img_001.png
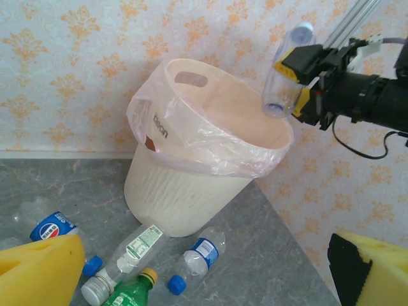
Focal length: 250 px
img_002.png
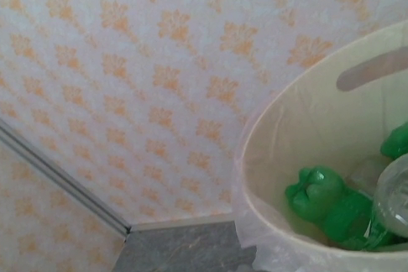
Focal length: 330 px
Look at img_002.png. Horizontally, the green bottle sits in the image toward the right.
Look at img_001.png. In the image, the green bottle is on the left.
